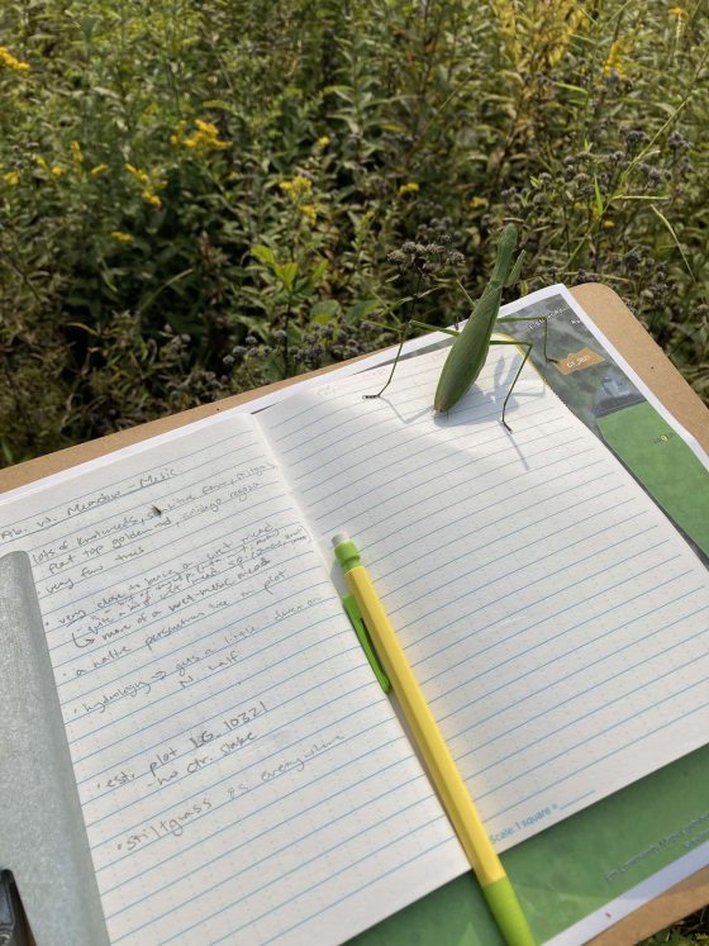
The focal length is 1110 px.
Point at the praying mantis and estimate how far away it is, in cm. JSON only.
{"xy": [477, 332], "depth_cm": 41.3}
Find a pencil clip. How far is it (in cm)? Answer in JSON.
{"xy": [365, 640], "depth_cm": 36.2}
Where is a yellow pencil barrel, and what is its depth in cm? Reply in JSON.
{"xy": [427, 732], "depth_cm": 34.3}
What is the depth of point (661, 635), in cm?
36.0
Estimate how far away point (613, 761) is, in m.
0.339
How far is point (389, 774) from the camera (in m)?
0.336
